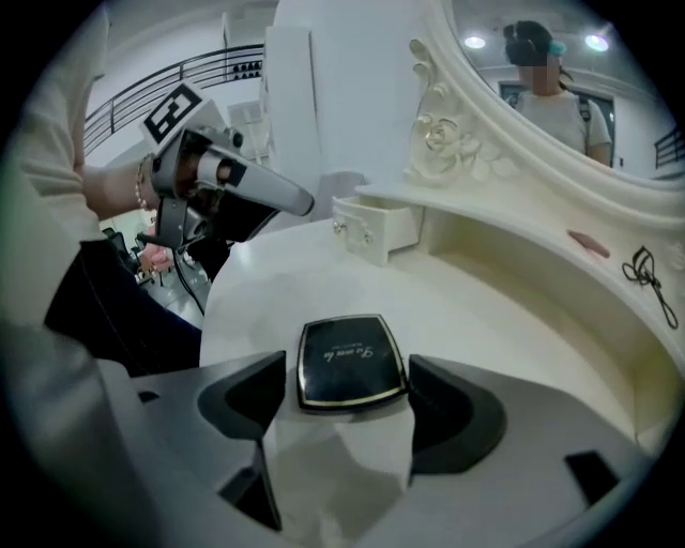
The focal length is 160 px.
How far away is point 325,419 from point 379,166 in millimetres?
576

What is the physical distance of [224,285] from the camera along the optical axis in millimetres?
223

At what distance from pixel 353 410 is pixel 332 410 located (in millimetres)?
12

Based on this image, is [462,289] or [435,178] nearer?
[462,289]

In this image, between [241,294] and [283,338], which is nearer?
[283,338]

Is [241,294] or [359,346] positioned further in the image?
[241,294]

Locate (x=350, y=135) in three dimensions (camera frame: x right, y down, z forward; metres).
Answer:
(0.020, -0.541, 0.509)

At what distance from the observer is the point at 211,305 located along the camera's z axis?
0.184 metres

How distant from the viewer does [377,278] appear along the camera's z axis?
0.201 m

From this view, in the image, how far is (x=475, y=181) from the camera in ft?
0.652

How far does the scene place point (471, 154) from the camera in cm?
18.4

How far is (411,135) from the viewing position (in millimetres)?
258

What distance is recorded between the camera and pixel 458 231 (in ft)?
0.760

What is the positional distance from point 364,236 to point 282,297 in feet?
0.434

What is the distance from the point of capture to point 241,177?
103mm

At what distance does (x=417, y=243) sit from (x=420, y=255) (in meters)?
0.020

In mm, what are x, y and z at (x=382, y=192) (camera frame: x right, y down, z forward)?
(58, -130, 232)
